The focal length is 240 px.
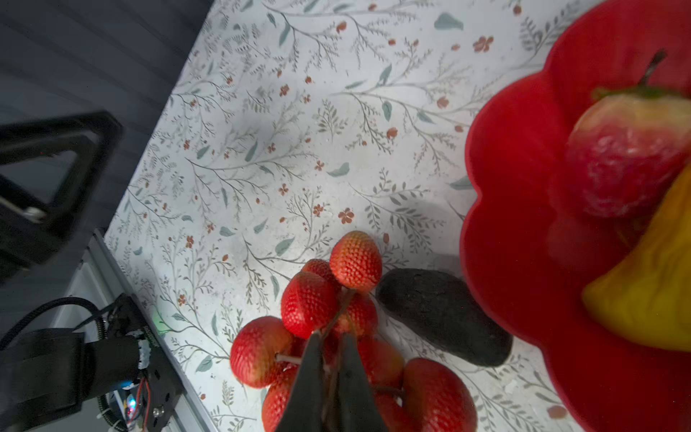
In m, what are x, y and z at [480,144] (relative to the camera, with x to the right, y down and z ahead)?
(0.103, -0.043, 0.169)

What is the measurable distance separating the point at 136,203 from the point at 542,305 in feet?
1.924

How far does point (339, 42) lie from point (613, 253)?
1.066ft

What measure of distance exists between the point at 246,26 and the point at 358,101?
0.903 ft

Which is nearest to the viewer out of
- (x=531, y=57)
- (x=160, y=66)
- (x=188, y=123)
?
(x=531, y=57)

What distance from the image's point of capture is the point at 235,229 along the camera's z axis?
0.326 meters

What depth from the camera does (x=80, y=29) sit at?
39.1 centimetres

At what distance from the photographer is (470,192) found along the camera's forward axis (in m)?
0.208

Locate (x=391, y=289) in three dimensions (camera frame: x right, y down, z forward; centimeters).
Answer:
(4.5, 5.7, 18.7)

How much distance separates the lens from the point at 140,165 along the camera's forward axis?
474mm

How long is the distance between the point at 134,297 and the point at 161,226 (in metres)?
0.117

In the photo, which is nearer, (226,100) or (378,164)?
(378,164)

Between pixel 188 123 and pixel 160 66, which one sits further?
pixel 160 66

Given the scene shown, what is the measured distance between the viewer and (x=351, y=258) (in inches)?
6.30

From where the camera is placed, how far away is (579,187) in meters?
0.157

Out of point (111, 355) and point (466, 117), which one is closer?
point (466, 117)

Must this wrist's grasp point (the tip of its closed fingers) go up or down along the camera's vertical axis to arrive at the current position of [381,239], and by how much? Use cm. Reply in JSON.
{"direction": "up", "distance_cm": 2.4}

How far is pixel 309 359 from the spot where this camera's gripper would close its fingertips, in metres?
0.022

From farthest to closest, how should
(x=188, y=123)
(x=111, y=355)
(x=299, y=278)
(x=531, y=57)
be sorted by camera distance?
(x=188, y=123), (x=111, y=355), (x=531, y=57), (x=299, y=278)

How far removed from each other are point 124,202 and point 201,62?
11.58 inches

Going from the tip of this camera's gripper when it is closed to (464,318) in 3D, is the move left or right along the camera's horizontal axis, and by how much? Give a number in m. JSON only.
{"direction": "right", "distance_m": 0.087}

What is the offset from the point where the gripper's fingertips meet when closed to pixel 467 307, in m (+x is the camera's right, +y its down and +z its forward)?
(0.090, 0.009, 0.065)

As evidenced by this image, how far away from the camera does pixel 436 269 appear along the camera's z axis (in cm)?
20.8

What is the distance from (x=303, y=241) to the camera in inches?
10.81

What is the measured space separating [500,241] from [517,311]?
1.65 inches

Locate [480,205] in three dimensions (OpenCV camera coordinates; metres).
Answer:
(0.097, -0.003, 0.159)

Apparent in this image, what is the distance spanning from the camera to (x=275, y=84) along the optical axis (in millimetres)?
347
